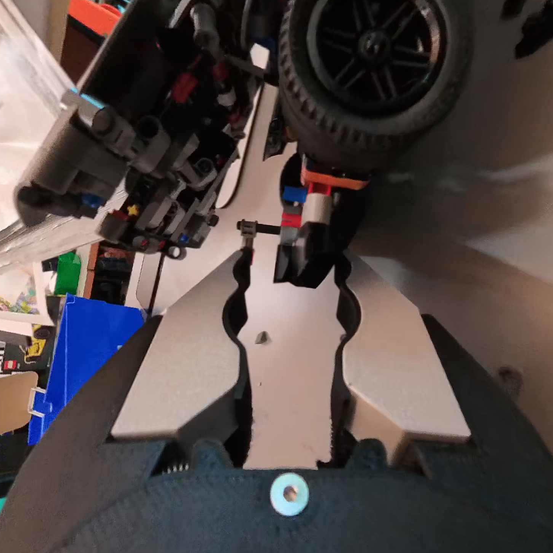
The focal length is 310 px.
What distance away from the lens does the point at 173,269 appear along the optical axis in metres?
0.426

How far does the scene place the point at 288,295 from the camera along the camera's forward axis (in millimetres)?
221

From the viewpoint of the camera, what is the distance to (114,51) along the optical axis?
0.090 metres

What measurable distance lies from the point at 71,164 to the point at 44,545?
0.293ft

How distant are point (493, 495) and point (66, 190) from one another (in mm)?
139

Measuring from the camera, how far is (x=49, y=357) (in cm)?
167.9

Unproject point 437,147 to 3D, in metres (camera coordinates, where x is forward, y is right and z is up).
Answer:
(0.146, 0.079, 0.062)

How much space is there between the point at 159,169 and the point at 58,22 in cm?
22.7

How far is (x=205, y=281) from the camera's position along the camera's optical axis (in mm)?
109

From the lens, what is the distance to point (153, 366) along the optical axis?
0.254 ft

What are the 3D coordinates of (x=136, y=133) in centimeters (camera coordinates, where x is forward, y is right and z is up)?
(11.0, -4.8, 4.9)

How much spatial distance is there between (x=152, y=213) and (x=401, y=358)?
0.350 ft

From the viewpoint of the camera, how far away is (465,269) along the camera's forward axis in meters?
0.128

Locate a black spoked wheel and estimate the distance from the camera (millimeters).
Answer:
(373,43), 75 millimeters

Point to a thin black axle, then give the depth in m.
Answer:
[263, 227], 0.168 m

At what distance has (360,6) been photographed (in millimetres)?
78
